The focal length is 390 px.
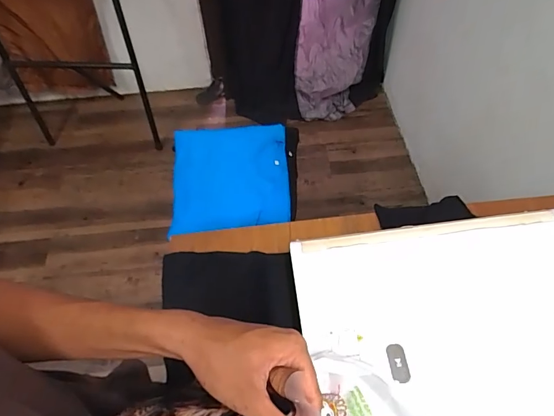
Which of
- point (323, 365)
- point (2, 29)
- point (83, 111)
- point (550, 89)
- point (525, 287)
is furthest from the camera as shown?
point (83, 111)

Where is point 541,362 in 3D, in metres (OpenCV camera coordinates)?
(0.350, 0.205, 0.524)

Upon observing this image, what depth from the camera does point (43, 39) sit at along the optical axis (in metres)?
1.77

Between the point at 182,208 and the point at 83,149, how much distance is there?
112.1 centimetres

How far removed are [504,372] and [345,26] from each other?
1.83 m

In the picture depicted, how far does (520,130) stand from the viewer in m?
2.00

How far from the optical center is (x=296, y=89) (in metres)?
2.10

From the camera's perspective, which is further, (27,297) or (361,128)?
(361,128)

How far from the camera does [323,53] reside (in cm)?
196.7

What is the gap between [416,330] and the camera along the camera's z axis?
555 millimetres

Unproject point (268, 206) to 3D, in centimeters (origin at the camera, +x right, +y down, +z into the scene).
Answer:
(-2.5, -0.6, 114.1)

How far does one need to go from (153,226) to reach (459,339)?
4.641 ft

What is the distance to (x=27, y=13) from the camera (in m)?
1.58

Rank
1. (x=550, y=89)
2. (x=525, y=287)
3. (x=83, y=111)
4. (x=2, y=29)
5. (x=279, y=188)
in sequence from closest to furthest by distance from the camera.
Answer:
(x=525, y=287) → (x=279, y=188) → (x=2, y=29) → (x=550, y=89) → (x=83, y=111)

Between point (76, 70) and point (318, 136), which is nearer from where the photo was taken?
point (76, 70)

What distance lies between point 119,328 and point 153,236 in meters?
1.42

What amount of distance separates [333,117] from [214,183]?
3.564 feet

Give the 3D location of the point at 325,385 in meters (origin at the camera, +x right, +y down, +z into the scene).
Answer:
(0.061, 0.224, 0.497)

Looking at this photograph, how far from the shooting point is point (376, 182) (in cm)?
185.5

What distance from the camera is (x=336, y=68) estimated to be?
2017 mm

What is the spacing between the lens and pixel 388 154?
1962 millimetres

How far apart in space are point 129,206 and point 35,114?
26.45 inches

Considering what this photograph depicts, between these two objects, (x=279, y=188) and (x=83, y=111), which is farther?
(x=83, y=111)
